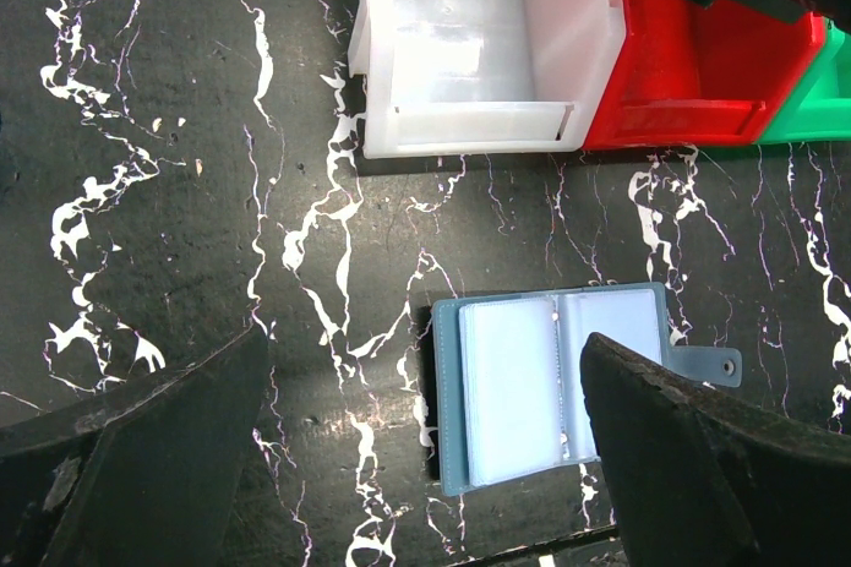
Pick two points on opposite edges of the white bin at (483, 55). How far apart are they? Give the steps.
Real size ≈ 13.2 cm
Opposite edges: (350, 68), (612, 68)
Size in the image = 612 − 350 = 262 px
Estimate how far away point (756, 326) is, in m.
0.354
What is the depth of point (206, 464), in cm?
11.0
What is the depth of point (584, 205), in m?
0.325
